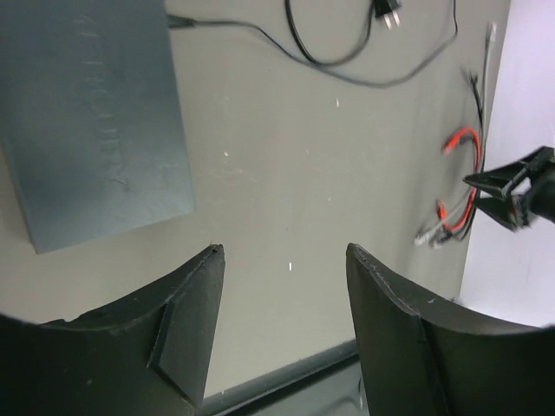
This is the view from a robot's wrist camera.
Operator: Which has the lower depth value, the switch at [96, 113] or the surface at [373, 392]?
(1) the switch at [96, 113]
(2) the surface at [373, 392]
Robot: 2
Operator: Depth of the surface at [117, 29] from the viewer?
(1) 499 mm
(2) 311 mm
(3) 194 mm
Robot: 3
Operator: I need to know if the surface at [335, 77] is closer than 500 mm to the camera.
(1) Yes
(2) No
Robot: 1
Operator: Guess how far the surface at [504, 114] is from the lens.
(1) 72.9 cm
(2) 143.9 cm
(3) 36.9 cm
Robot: 1
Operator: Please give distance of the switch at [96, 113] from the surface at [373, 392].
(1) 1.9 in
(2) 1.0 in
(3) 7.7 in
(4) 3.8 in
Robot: 3
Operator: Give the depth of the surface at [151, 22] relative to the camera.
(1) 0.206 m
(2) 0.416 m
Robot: 1
